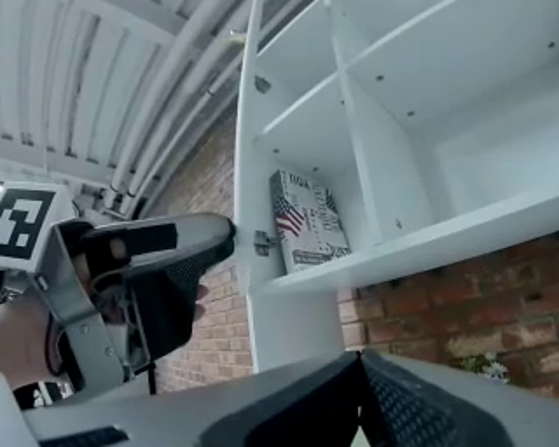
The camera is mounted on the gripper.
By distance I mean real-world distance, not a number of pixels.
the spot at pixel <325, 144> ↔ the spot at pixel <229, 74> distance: 1.142 m.
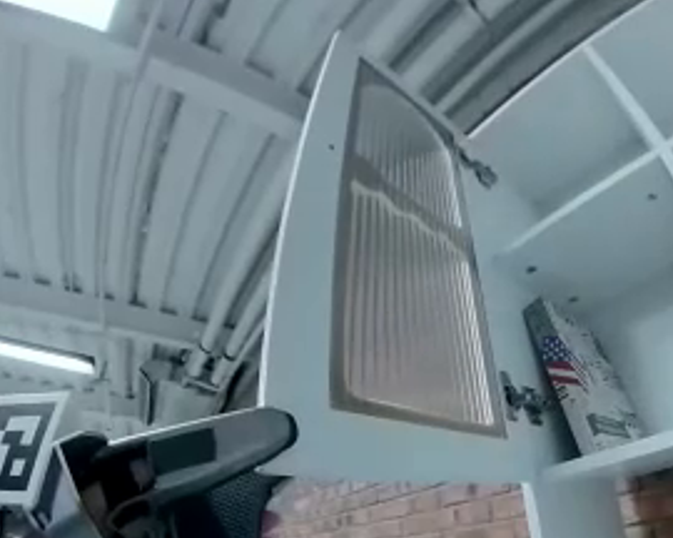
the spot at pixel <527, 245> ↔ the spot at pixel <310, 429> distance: 0.379 m.
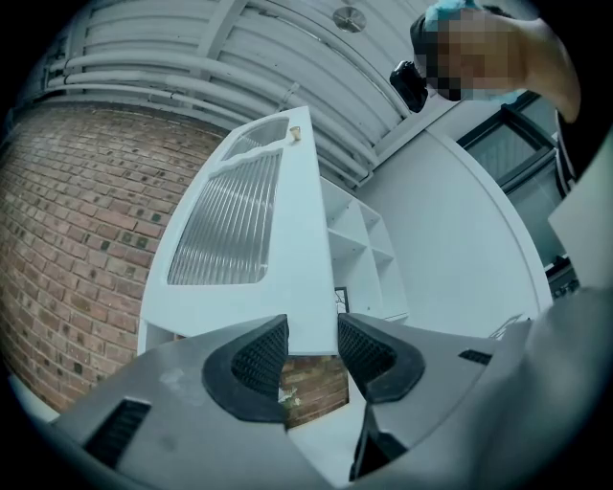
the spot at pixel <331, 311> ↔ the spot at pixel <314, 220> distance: 0.085 m.
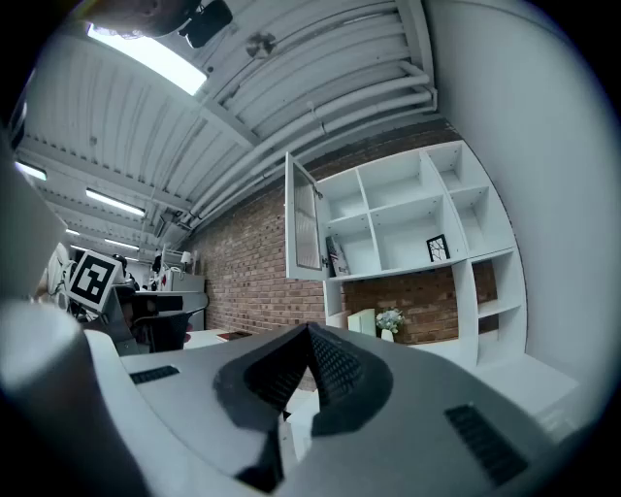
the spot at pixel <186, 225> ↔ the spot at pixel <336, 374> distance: 3.312 m.
